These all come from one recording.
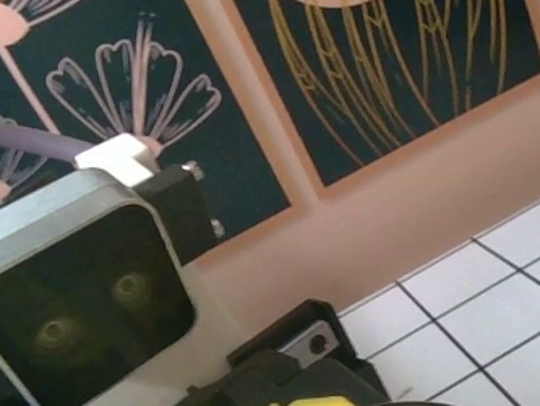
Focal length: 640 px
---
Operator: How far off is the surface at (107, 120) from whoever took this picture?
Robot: 69.5 cm
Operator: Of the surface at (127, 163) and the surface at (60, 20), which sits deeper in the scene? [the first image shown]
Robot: the surface at (60, 20)
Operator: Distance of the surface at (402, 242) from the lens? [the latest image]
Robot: 77.4 cm
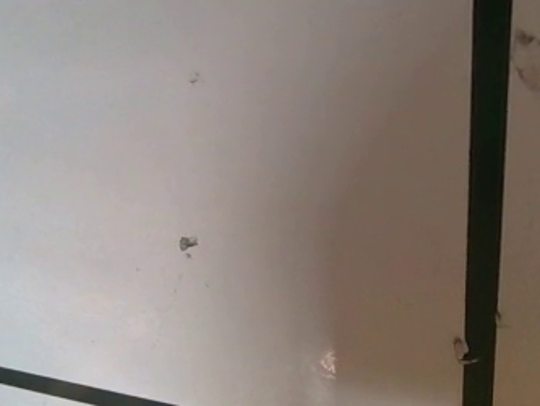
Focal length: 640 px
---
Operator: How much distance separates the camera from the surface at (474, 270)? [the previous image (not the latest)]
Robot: 64.7 cm
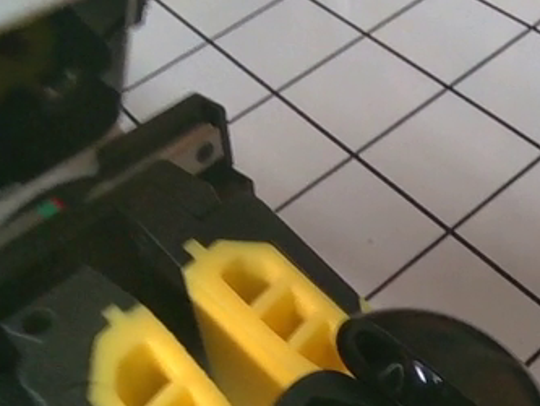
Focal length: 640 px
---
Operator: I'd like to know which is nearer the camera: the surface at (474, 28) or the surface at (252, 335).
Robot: the surface at (252, 335)
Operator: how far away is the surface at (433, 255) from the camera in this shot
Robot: 41.3 cm
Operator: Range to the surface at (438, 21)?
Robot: 56.2 cm
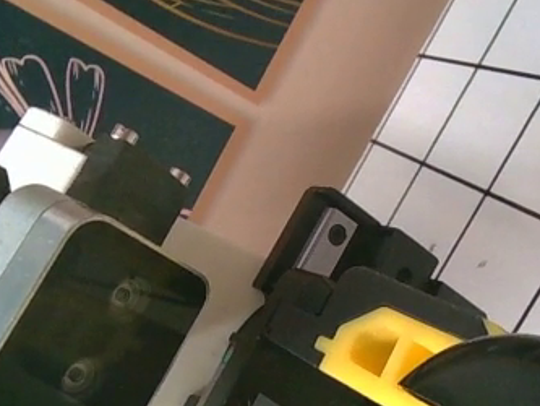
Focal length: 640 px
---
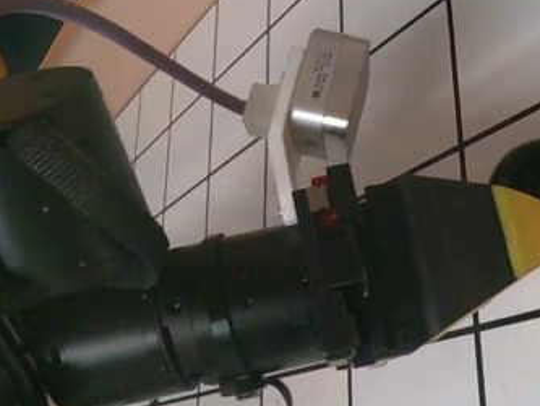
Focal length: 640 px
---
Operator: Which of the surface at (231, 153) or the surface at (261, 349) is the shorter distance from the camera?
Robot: the surface at (261, 349)
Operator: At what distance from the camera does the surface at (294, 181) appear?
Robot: 24.2 cm
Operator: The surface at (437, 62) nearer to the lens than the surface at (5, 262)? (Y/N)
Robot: N
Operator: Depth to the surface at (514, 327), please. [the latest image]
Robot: 28.0 cm
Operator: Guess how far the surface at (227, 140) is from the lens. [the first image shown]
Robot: 72.0 cm
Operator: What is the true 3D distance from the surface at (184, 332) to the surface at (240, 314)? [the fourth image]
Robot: 3.2 cm
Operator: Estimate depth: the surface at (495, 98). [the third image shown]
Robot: 49.1 cm
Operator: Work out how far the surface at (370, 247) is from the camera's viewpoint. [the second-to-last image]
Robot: 17.8 cm
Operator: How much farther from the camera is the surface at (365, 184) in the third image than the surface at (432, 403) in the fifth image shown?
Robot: 15.1 cm
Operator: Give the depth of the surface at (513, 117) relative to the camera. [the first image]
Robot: 76.6 cm
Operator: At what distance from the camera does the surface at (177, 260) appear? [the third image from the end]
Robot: 13.8 cm
